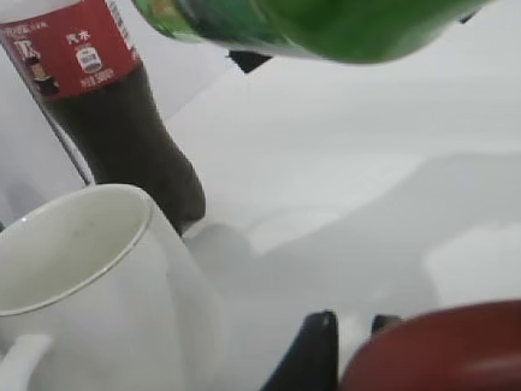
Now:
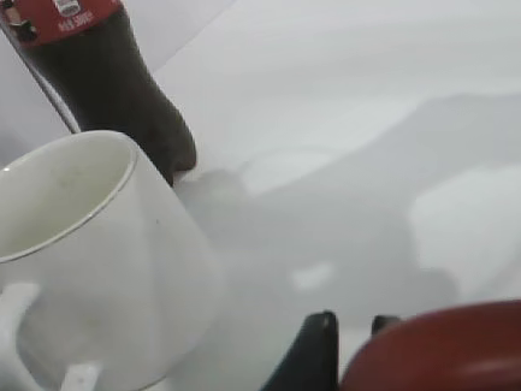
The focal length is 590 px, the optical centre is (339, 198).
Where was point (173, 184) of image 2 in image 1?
[182, 235]
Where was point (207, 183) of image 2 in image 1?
[213, 235]
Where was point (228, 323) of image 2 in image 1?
[233, 376]
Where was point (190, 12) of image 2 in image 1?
[204, 66]
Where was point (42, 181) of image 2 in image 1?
[58, 231]
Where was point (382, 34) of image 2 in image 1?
[388, 91]
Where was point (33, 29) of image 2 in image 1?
[55, 84]
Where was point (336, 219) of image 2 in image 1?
[342, 273]
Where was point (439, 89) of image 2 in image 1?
[445, 147]
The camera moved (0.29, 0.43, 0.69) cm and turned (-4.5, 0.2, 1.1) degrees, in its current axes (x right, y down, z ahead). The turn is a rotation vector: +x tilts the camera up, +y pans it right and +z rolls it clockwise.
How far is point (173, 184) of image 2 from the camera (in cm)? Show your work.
In image 1: (182, 235)
Lens distortion: small
With the camera's turn undone = (182, 235) rotated by (4.5, -0.2, -1.1) degrees = (180, 192)
Disparity in y = 192 - 184 = 8 px, too small to triangulate
Depth by eye ≈ 39.0 cm
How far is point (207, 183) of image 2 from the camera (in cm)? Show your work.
In image 1: (213, 235)
Lens distortion: small
With the camera's turn undone = (213, 235) rotated by (4.5, -0.2, -1.1) degrees = (211, 191)
Disparity in y = 191 - 183 = 8 px, too small to triangulate
Depth by eye ≈ 38.1 cm
